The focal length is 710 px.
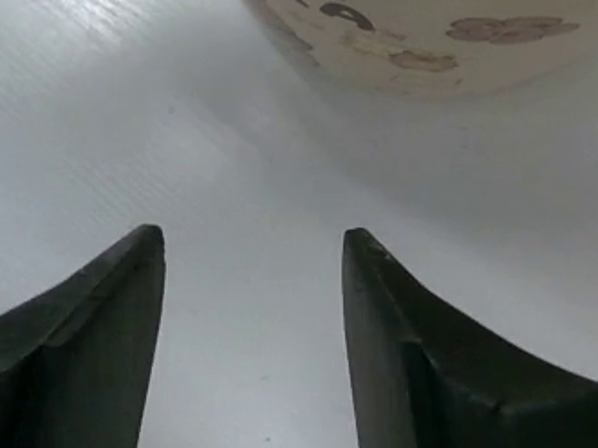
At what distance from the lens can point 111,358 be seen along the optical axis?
0.355ft

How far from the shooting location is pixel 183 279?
14.07 inches

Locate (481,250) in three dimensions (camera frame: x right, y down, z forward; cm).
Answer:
(8.9, 1.2, 35.3)

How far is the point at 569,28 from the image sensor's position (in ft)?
0.58

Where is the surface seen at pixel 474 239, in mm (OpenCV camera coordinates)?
(86, 7, 353)

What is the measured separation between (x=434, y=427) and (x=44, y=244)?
324 mm

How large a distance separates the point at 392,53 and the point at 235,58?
14.8 cm

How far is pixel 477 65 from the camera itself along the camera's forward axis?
0.23 m

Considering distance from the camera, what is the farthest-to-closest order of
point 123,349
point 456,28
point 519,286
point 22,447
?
1. point 519,286
2. point 456,28
3. point 123,349
4. point 22,447

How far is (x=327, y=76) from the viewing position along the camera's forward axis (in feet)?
1.16

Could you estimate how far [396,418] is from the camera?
0.292 ft

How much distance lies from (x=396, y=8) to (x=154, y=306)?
91 millimetres

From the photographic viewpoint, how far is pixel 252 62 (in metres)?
0.35

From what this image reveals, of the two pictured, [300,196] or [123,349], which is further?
[300,196]

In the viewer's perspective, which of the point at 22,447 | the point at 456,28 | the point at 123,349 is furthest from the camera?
the point at 456,28

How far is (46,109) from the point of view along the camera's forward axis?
35.9 centimetres

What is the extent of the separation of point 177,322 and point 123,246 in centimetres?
23.2

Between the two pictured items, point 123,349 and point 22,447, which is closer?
point 22,447

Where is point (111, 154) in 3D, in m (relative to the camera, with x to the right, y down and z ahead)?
(-0.096, -0.036, 0.358)

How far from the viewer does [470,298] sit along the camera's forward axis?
35.3cm

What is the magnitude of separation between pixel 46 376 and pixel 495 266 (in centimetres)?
30.0

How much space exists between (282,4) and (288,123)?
0.450 feet

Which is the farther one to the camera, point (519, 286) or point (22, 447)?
point (519, 286)
